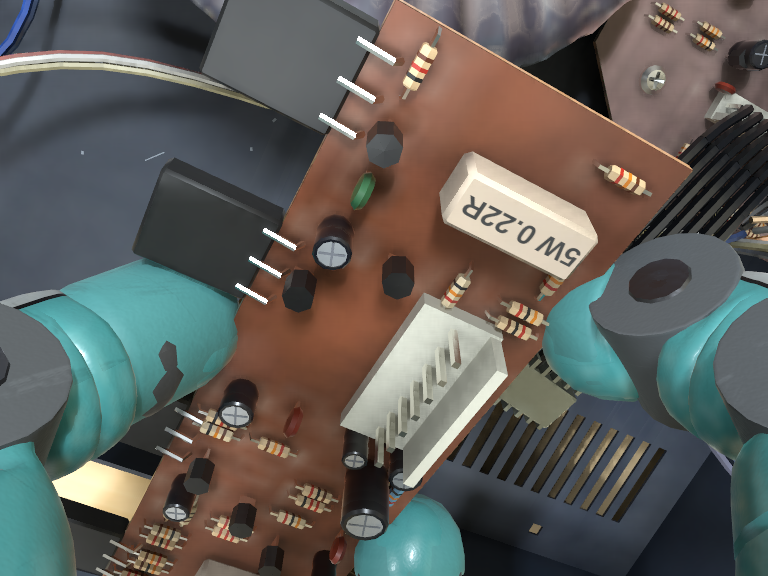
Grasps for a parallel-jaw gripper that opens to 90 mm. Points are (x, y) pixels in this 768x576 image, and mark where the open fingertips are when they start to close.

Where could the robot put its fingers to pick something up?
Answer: [[296, 383], [504, 444]]

